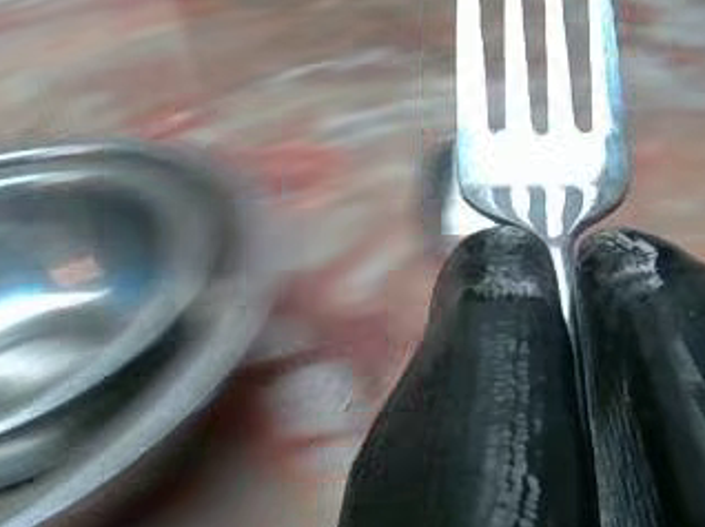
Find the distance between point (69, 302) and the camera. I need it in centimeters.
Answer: 26.4
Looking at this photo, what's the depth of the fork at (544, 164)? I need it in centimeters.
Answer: 11.9
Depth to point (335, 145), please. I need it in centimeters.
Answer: 37.3
